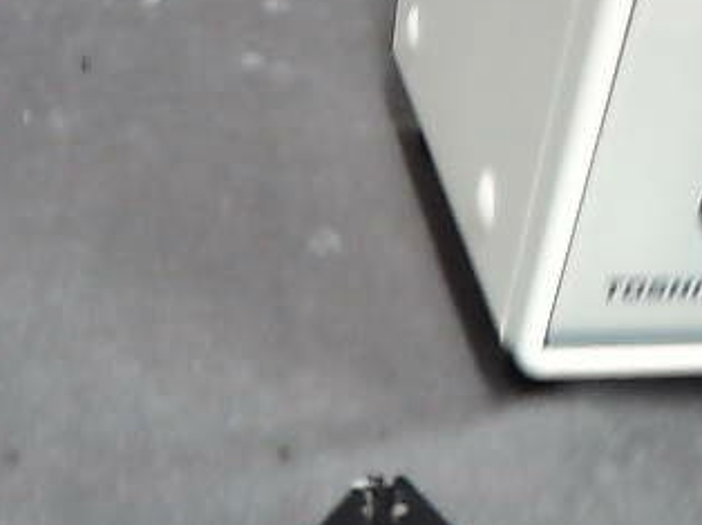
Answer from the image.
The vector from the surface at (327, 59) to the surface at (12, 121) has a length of 15.4cm.
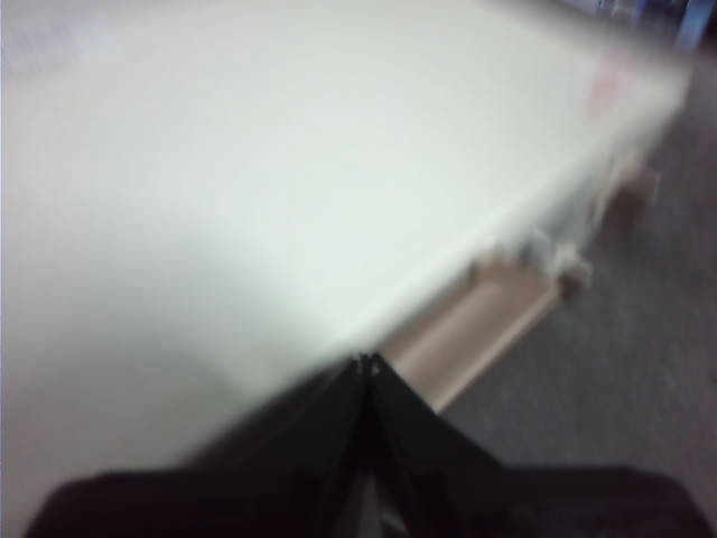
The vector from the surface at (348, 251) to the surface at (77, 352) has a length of 7.8cm.
